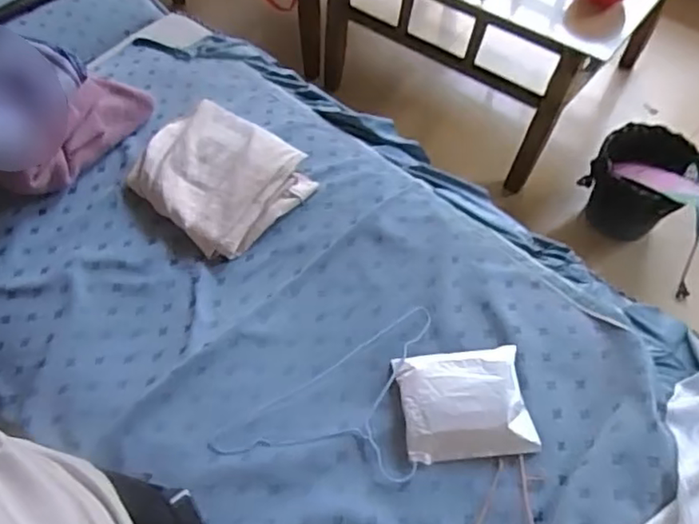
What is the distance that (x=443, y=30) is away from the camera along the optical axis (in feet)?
7.609

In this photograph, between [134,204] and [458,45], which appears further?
[458,45]

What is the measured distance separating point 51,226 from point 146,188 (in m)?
0.194

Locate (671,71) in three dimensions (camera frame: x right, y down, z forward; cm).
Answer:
(108.3, -64.3, 215.8)

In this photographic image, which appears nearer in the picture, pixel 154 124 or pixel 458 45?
pixel 154 124

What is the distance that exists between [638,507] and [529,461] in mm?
146

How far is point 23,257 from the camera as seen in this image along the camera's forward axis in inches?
43.94

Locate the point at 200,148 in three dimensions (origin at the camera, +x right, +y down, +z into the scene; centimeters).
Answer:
(-29.7, -22.4, 120.3)

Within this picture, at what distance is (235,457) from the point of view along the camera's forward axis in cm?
90.2

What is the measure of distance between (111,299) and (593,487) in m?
0.826

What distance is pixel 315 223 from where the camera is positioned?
45.48 inches

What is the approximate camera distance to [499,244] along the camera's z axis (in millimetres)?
1151

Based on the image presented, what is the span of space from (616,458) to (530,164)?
98.7cm

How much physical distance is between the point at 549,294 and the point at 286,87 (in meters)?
0.748

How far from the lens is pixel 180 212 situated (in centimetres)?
112.5

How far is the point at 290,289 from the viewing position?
107.8 centimetres

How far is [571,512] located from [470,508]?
13.2cm

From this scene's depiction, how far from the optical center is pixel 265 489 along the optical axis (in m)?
0.880

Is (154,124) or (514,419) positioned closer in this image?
(514,419)

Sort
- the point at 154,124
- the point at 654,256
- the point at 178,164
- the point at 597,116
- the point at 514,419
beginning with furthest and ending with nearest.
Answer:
the point at 597,116, the point at 654,256, the point at 154,124, the point at 178,164, the point at 514,419

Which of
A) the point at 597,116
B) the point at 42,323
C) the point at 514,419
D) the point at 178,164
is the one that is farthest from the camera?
the point at 597,116

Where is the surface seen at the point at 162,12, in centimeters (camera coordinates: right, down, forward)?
(-50.8, -67.9, 164.0)

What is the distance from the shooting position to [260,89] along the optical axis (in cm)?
140.1
